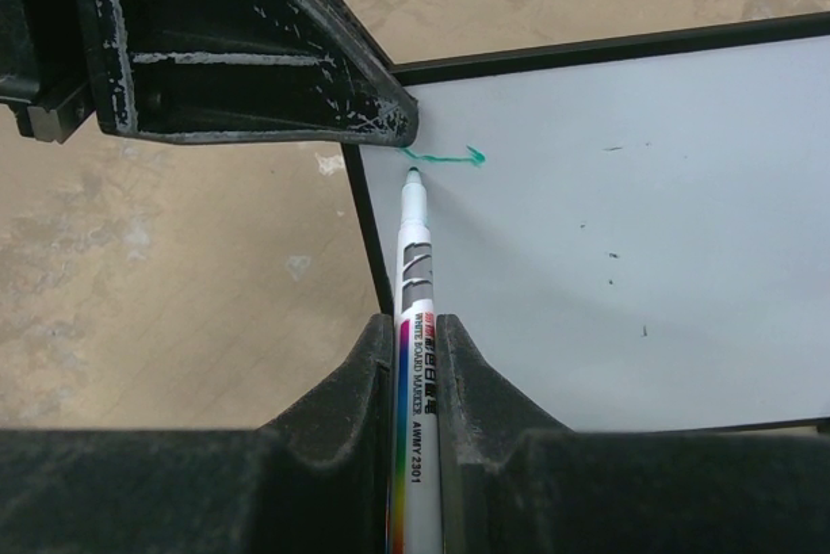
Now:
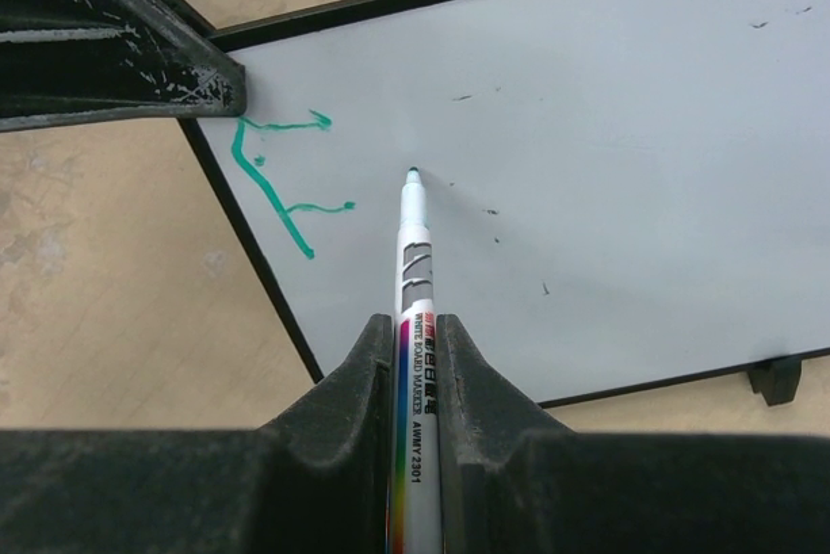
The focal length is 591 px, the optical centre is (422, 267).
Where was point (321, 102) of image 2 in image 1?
[480, 140]
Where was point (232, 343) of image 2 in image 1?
[309, 347]
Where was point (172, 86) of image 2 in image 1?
[353, 114]
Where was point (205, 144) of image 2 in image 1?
[360, 168]
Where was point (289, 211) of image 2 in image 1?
hidden
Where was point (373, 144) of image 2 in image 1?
[516, 182]
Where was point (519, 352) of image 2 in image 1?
[605, 387]
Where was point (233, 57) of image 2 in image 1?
[409, 91]
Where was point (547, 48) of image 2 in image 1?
[702, 110]
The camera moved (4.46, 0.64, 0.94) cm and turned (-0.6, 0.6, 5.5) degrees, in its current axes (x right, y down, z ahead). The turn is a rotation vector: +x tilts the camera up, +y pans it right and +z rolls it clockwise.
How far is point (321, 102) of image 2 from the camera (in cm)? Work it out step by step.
Match in image 1: (480, 140)
Lens distortion: small
Corrected for the turn = (480, 140) rotated by (0.6, -0.6, -5.5) degrees = (461, 129)
Shift in x = 461 − 321 = 140 px
Pixels from centre = 461 − 422 = 39 px
Depth = (focal length × move right − pixels from centre × move ahead) / shift = (591 × 4.46 − 39 × 0.94) / 140 = (2635.86 − 36.66) / 140 = 2599.2 / 140 = 18.6 cm
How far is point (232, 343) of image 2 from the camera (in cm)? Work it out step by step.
Match in image 1: (309, 347)
Lens distortion: small
Corrected for the turn = (309, 347) rotated by (0.6, -0.6, -5.5) degrees = (311, 352)
Shift in x = 311 − 232 = 79 px
Pixels from centre = 311 − 422 = -111 px
Depth = (focal length × move right − pixels from centre × move ahead) / shift = (591 × 4.46 − (-111) × 0.94) / 79 = (2635.86 − (-104.34)) / 79 = 2740.2 / 79 = 34.7 cm
